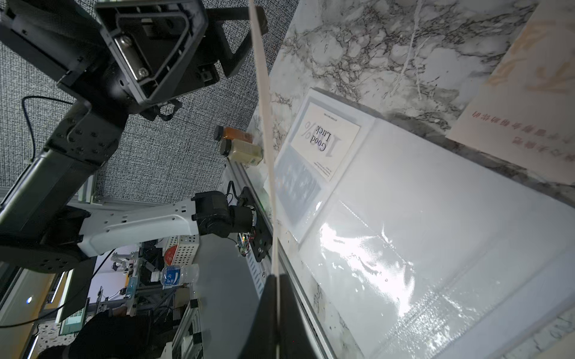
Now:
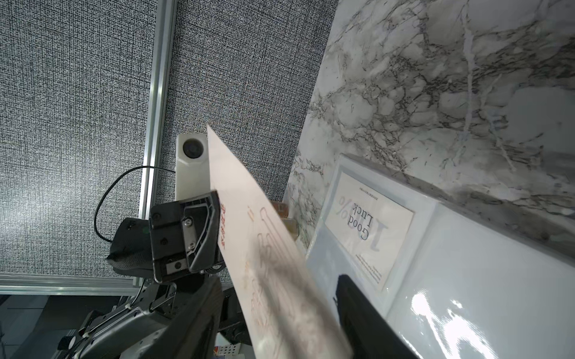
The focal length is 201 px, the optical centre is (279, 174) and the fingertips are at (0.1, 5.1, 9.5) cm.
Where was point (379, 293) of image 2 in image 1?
[327, 183]
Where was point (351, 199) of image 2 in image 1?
[315, 123]
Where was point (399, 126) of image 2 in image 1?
[360, 67]
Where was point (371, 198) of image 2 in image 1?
[332, 120]
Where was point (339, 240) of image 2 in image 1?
[301, 154]
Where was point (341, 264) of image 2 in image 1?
[300, 171]
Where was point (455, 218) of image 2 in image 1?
[385, 127]
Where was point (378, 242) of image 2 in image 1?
[332, 151]
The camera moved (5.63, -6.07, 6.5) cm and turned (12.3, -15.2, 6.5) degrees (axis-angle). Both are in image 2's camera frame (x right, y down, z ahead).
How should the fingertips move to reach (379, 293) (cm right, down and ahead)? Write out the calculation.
In image 1: (327, 183)
Lens distortion: small, but non-square pixels can throw off triangulation
Estimated depth ≈ 23.2 cm
Right of the camera ≈ 11.5 cm
Down from the camera ≈ 12.8 cm
Offset = (right, down, depth) - fingertips = (11.5, 12.8, 23.2) - (0.1, 5.1, 9.5) = (11.4, 7.7, 13.7) cm
Is that point where the fingertips would close? no
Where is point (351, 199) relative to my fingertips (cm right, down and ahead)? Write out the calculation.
In image 1: (315, 123)
Lens distortion: small, but non-square pixels can throw off triangulation
Estimated depth ≈ 31.7 cm
Right of the camera ≈ 11.3 cm
Down from the camera ≈ 3.8 cm
Offset = (right, down, depth) - fingertips = (11.3, 3.8, 31.7) - (0.1, 5.1, 9.5) = (11.2, -1.3, 22.2) cm
Is that point where the fingertips would close? no
